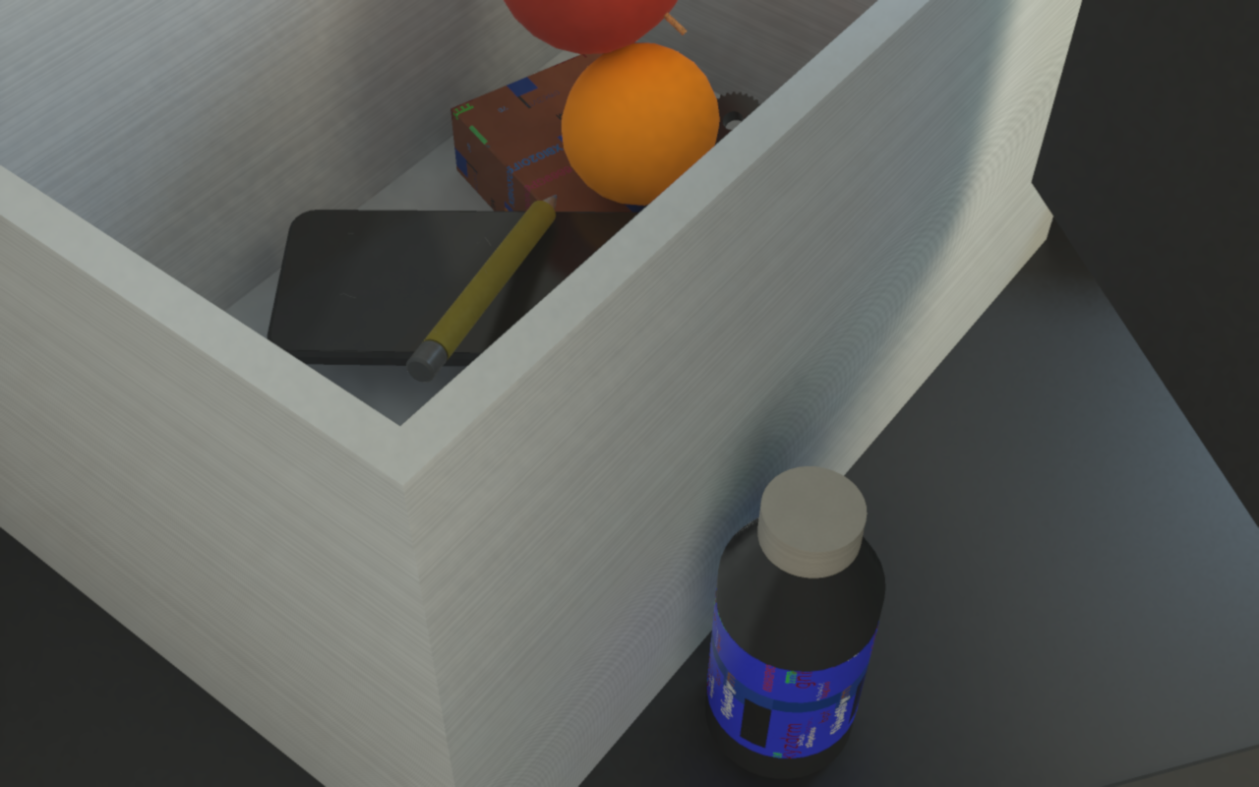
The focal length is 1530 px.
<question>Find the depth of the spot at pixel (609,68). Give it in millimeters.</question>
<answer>589mm</answer>
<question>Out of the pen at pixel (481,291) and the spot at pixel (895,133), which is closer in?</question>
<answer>the spot at pixel (895,133)</answer>
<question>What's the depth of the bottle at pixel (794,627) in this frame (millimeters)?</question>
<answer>443mm</answer>
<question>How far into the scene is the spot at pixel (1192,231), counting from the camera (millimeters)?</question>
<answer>431mm</answer>
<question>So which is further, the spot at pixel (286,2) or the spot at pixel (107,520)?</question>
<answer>the spot at pixel (286,2)</answer>
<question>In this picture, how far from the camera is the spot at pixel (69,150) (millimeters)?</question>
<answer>529mm</answer>
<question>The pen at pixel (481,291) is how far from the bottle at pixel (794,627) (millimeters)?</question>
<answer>186mm</answer>
